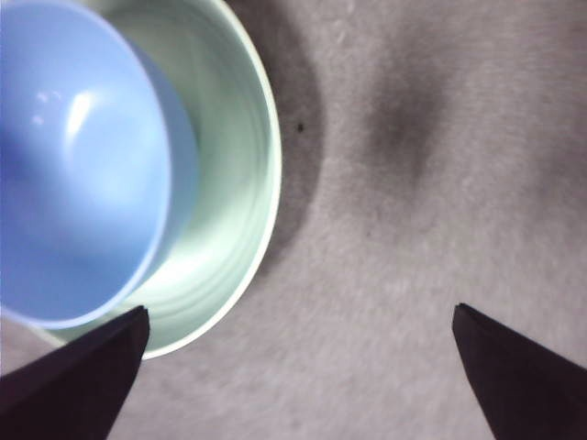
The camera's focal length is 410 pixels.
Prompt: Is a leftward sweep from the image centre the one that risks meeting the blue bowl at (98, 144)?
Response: yes

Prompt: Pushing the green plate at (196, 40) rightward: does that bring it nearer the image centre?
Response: yes

